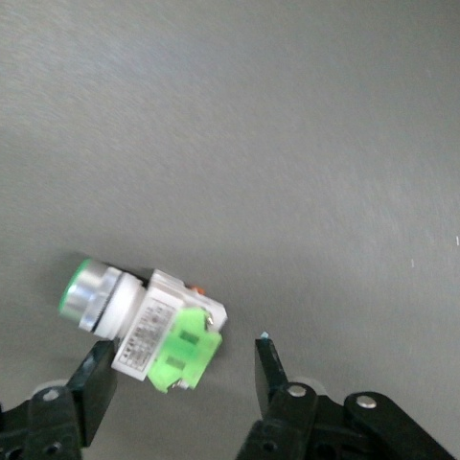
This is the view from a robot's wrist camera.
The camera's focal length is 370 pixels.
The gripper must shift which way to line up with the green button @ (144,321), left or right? Left, as far as I can tell.
